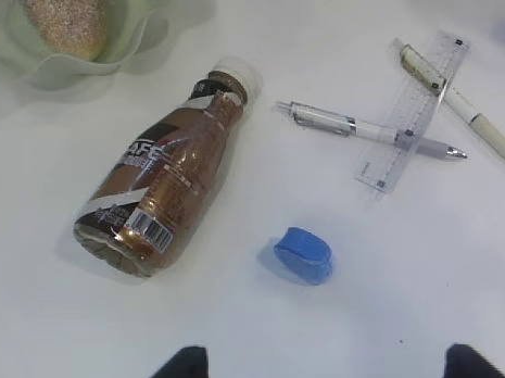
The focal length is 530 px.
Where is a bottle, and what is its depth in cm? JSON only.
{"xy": [137, 223], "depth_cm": 30.9}
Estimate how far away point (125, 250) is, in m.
0.31
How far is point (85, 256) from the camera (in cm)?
35.8
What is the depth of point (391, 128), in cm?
40.8
